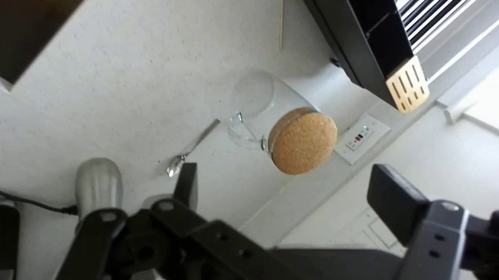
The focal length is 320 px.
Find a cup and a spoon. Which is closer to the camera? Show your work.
Cup: at (98, 183), depth ~ 59.0 cm
Spoon: at (195, 146), depth ~ 69.2 cm
Compare the depths: 59.0 < 69.2
Answer: cup
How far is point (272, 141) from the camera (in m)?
0.499
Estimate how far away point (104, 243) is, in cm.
9.5
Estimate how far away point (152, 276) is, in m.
0.599
